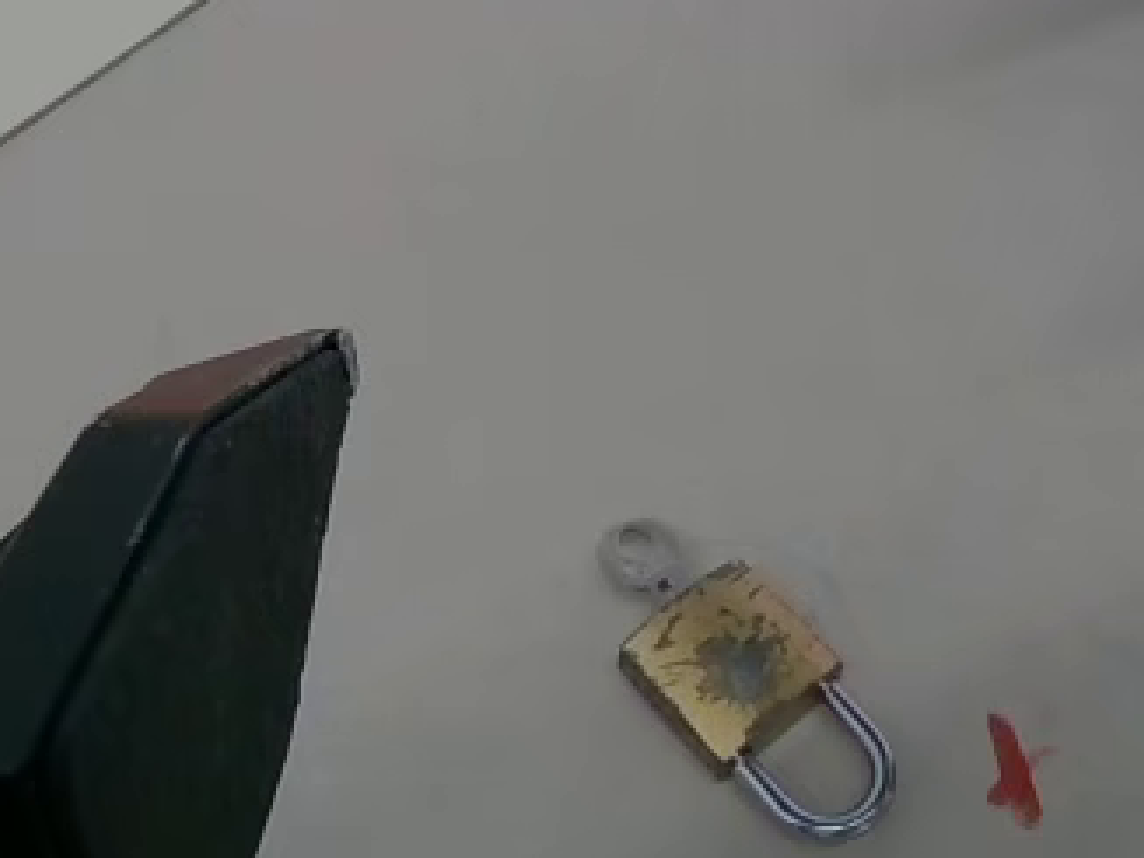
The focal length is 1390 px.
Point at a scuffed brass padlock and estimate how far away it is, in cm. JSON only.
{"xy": [725, 660], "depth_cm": 19.6}
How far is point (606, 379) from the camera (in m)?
0.234
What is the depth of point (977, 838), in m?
0.187
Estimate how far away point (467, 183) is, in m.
0.263
